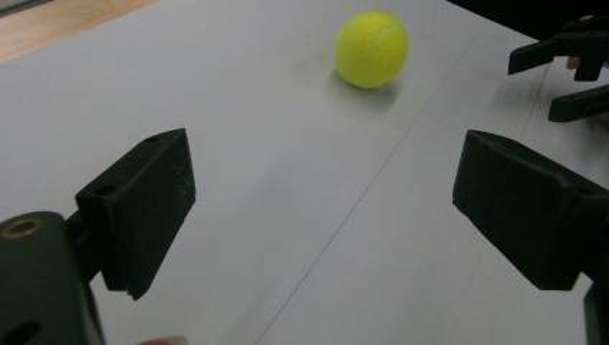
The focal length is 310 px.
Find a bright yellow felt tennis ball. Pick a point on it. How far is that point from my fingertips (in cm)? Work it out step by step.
Where the fingertips would meet: at (318, 159), depth ≈ 10.8 cm
Bright yellow felt tennis ball: at (371, 46), depth ≈ 25.8 cm
Forward = object depth − fingertip depth = 25.8 − 10.8 = 15.0 cm
Right of the fingertips ≈ 5.1 cm
Down from the fingertips ≈ -10.0 cm
Straight-line distance = √(forward² + right² + down²) = √(15.0² + 5.1² + (-10.0)²) = 18.7 cm
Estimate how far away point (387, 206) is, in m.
0.233
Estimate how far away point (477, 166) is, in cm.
8.8
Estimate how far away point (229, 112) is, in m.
0.261
